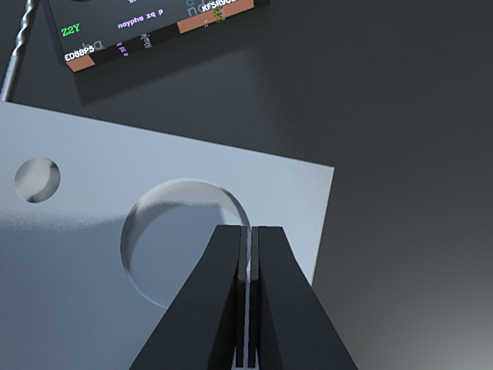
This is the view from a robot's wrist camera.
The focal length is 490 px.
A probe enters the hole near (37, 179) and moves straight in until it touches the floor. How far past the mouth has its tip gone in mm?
Approx. 12mm.
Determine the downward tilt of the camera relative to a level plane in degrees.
Approx. 75°.
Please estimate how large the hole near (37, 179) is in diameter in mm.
Approx. 16mm.
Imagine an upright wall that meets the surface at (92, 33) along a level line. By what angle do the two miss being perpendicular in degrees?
Approx. 0°.
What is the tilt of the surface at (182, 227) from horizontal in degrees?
Approx. 0°.
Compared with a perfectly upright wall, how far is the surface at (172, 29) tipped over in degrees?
Approx. 0°.
